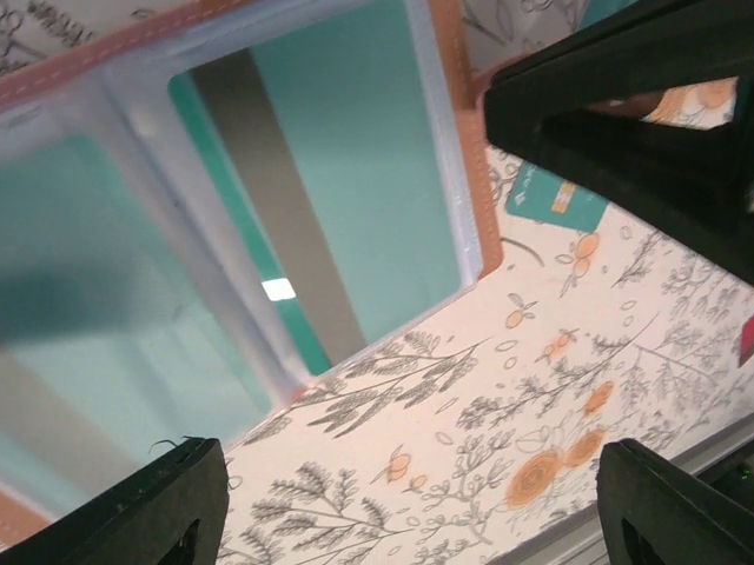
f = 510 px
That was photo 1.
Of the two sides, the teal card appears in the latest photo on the right.
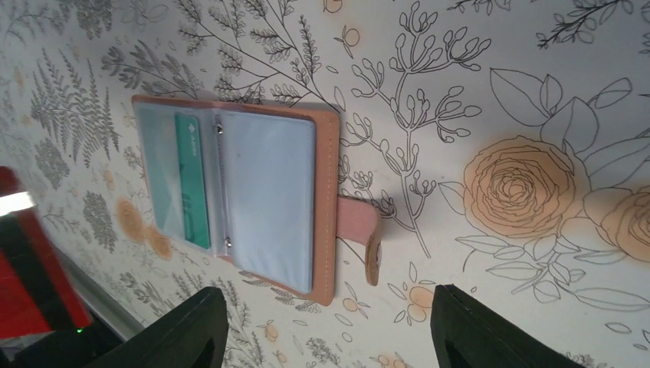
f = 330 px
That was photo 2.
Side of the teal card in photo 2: left.
